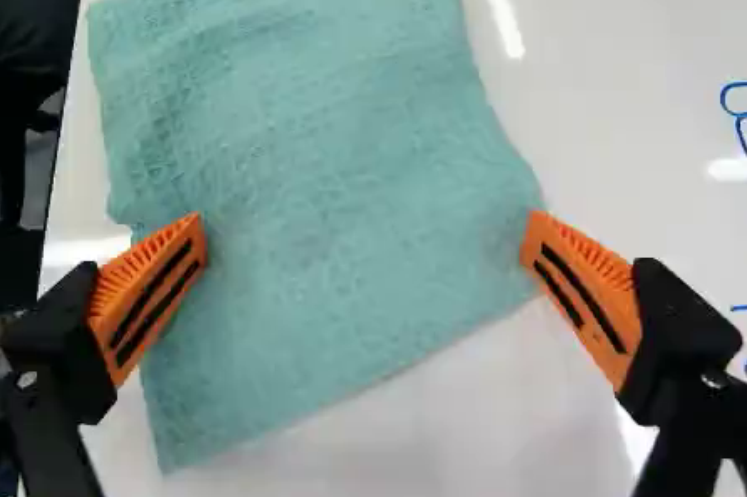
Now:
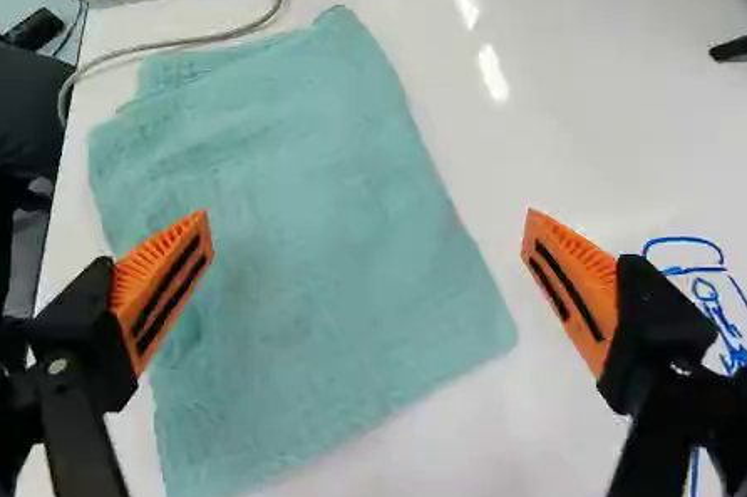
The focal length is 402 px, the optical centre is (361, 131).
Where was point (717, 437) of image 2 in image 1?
on the gripper
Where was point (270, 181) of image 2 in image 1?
[314, 3]
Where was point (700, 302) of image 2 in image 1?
out of view
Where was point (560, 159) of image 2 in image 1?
[631, 3]
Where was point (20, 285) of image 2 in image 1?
[34, 201]
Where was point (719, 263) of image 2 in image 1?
out of view
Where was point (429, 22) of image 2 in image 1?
out of view
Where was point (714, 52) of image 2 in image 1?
out of view
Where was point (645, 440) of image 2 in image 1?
on the gripper
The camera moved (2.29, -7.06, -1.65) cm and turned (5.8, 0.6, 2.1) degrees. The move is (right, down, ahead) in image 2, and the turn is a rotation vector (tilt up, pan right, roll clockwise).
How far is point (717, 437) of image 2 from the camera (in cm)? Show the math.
Match in image 1: it moves with the camera, so can't triangulate
Estimated depth ~ 10.2 cm
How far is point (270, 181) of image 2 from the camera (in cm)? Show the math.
Match in image 1: (314, 3)
Lens distortion: small
With the camera's turn undone = (314, 3) rotated by (-5.8, -0.6, -2.1) degrees = (307, 48)
Shift in y = 48 - 181 = -133 px
Pixels from centre = 48 - 131 = -83 px
Depth = (focal length * move down - pixels from centre * move ahead) / shift = (402 * (-7.06) - (-83) * (-1.65)) / (-133) = (-2838.12 - 136.95) / (-133) = -2975.07 / (-133) = 22.4 cm
